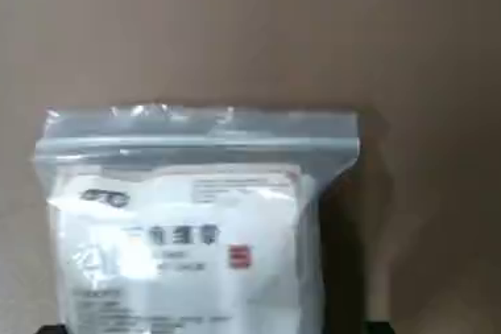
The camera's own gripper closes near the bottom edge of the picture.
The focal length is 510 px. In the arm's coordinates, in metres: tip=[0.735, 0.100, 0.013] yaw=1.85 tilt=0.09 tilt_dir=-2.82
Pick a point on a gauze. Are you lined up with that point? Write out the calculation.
Gauze: pixel (189, 287)
Where the gripper would land: (220, 329)
Offset right in the image ≈ -0.007 m
Offset up in the image ≈ 0.021 m
Image right, in the arm's axes = (cos(yaw), sin(yaw)) = (cos(1.85), sin(1.85)) = (-0.276, 0.961)
Image up, in the arm's axes = (-sin(yaw), cos(yaw)) = (-0.961, -0.276)
Move = offset right × image right + offset up × image up = -0.007 × (-0.276, 0.961) + 0.021 × (-0.961, -0.276) = (-0.018, -0.013) m
Target = tip + move = (0.735, 0.100) + (-0.018, -0.013) = (0.717, 0.087) m
Distance to move = √((-0.018)² + (-0.013)²) = 0.022 m
Lined up (within 0.02 m)? 0.022 ≥ 0.02, so no
